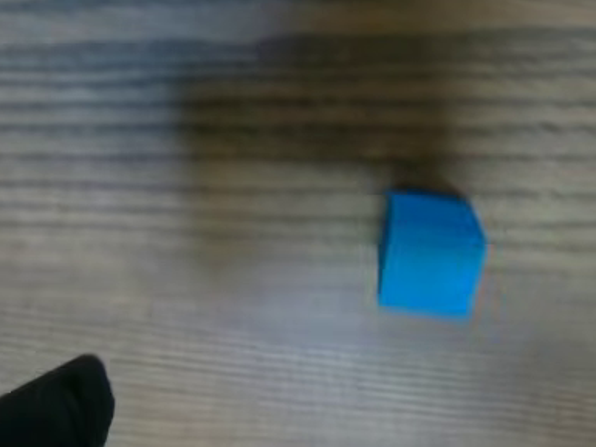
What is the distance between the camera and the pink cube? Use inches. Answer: not visible
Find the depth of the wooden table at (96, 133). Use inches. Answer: 6.3
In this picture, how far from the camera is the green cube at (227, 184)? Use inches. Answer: not in frame
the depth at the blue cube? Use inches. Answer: 5.2
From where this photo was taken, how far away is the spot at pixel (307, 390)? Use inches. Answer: 7.5
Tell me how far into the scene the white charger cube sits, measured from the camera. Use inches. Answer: white charger cube not visible
